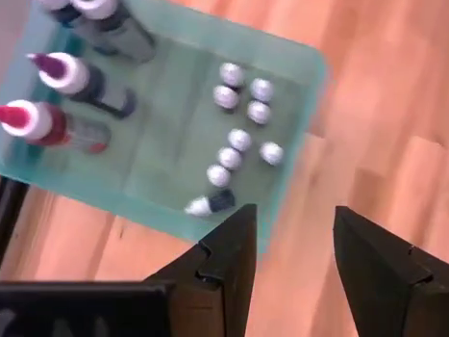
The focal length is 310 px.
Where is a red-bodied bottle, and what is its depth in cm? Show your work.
Pixel: (36, 121)
Opposite edges: (42, 144), (50, 105)
Apparent size = sqrt((50 - 42)**2 + (144 - 105)**2) = 40 px
Actual size ~ 3.2 cm
Distance from the camera = focal length * actual size / apparent size = 310 * 3.2 / 40 = 24.8 cm
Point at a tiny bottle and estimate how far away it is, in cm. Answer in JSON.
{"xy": [68, 74], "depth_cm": 22.9}
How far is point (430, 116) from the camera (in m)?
0.328
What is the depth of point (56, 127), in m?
0.243
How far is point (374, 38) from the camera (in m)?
0.333
